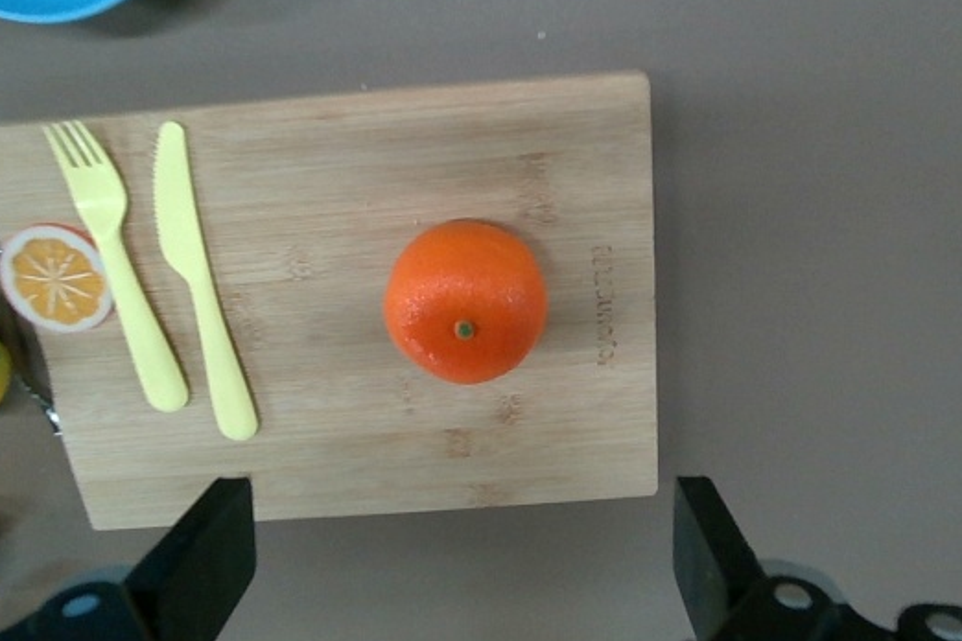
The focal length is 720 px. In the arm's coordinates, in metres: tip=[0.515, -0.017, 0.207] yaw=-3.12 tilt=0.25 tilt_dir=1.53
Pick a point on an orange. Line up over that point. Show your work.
Orange: pixel (465, 290)
Spot straight below the gripper: (492, 230)
Gap right in the image ≈ -0.011 m
Gap up in the image ≈ -0.018 m
Image right, in the arm's axes = (cos(yaw), sin(yaw)) = (cos(-3.12), sin(-3.12)) = (-1.000, -0.022)
Image up, in the arm's axes = (-sin(yaw), cos(yaw)) = (0.022, -1.000)
Move = gap right × image right + gap up × image up = -0.011 × (-1.000, -0.022) + (-0.018) × (0.022, -1.000) = (0.011, 0.018) m
Target = tip + move = (0.515, -0.017) + (0.011, 0.018) = (0.526, 0.001) m
Distance to move = √(0.011² + 0.018²) = 0.021 m
Lined up to begin with (within 0.02 m)? 0.021 ≥ 0.02, so no
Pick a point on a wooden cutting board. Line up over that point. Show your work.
Wooden cutting board: pixel (314, 186)
Spot straight below the gripper: (492, 230)
Gap right in the image ≈ -0.088 m
Gap up in the image ≈ 0.015 m
Image right, in the arm's axes = (cos(yaw), sin(yaw)) = (cos(-3.12), sin(-3.12)) = (-1.000, -0.022)
Image up, in the arm's axes = (-sin(yaw), cos(yaw)) = (0.022, -1.000)
Move = gap right × image right + gap up × image up = -0.088 × (-1.000, -0.022) + 0.015 × (0.022, -1.000) = (0.088, -0.013) m
Target = tip + move = (0.515, -0.017) + (0.088, -0.013) = (0.603, -0.030) m
Distance to move = √(0.088² + (-0.013)²) = 0.089 m
Lined up to begin with (within 0.02 m)? 0.089 ≥ 0.02, so no
